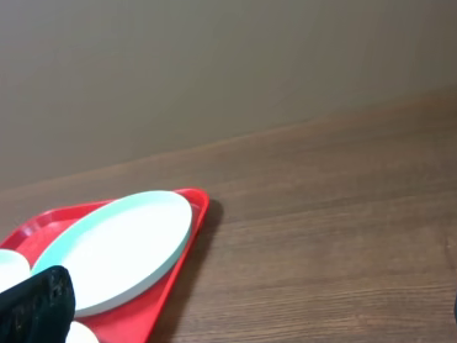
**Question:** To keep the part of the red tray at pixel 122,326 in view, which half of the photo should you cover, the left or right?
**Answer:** Right.

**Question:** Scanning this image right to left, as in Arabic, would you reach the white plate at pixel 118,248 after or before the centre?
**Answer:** After.

